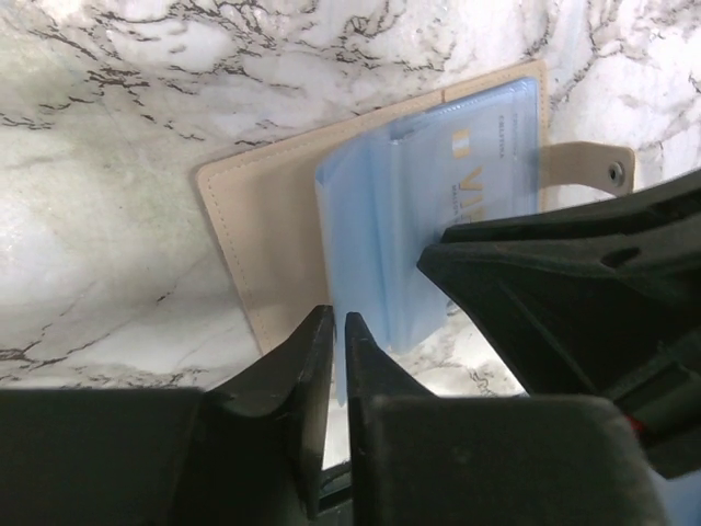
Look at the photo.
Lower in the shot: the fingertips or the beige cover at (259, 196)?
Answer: the fingertips
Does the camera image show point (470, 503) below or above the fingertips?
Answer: below
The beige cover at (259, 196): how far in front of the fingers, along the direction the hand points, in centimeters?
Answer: 3.6
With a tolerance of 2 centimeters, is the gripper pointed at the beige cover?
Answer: no
